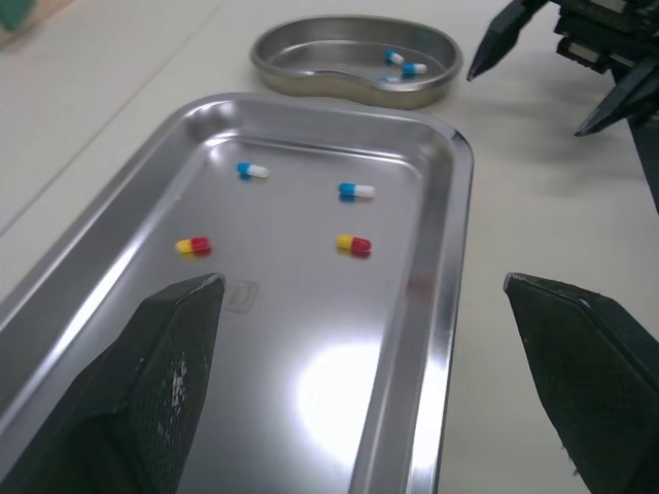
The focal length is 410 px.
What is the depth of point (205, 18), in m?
0.457
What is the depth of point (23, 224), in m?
0.271
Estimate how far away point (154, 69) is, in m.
0.390
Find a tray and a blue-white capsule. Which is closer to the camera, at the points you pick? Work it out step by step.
Tray: at (331, 369), depth ≈ 19.2 cm
Blue-white capsule: at (346, 189), depth ≈ 25.8 cm
Comparison: 19.2 < 25.8
Answer: tray
